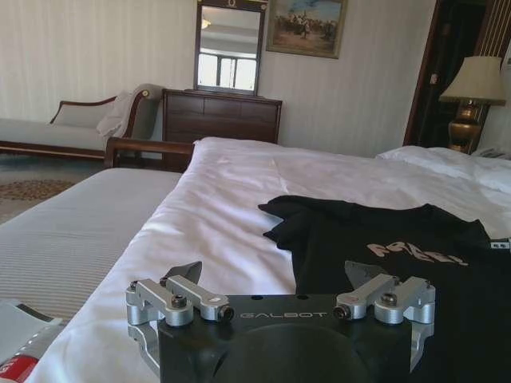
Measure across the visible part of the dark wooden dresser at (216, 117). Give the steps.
Physical size ~ 112.0 cm
Opposite edges: (163, 115), (278, 120)
Apparent size = sqrt((278 - 163)**2 + (120 - 115)**2) = 115 px
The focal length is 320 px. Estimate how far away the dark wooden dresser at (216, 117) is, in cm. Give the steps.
Distance = focal length * physical size / apparent size = 320 * 112.0 / 115 = 311.7 cm
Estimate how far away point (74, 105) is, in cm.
330.5
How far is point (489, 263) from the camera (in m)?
0.530
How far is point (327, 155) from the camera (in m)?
1.491
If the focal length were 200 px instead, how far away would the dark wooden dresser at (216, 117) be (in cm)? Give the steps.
Distance = focal length * physical size / apparent size = 200 * 112.0 / 115 = 194.8 cm
